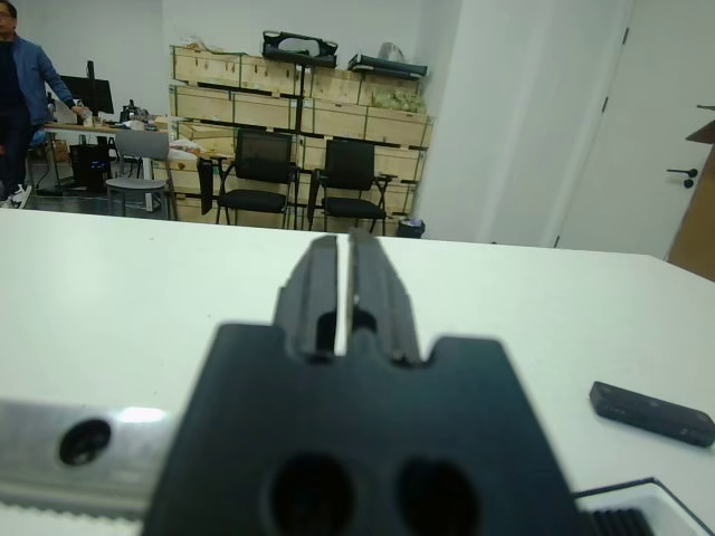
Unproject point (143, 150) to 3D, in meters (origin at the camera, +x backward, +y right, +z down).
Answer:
(-2.141, -1.263, -0.779)

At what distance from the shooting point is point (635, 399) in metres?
0.274

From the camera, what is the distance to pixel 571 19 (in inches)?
90.69

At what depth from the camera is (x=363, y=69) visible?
2635 mm

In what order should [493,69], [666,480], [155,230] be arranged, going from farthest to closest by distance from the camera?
[493,69], [155,230], [666,480]

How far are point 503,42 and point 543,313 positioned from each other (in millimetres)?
2713

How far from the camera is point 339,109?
265.5cm

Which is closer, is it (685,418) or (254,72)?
(685,418)

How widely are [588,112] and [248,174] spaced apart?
2.647 m

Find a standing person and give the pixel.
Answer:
[19, 95]

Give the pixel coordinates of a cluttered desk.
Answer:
(95, 118)

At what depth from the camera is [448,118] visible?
2.538 metres

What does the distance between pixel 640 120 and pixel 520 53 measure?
0.954 metres

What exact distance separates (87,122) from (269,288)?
2951 mm

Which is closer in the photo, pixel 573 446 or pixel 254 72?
pixel 573 446

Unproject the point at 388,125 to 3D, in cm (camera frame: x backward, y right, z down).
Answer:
(-272.2, 41.6, -119.1)

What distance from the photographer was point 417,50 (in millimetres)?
2936

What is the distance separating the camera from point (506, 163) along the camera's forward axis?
2.661 meters

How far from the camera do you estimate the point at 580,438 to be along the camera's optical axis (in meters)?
0.248
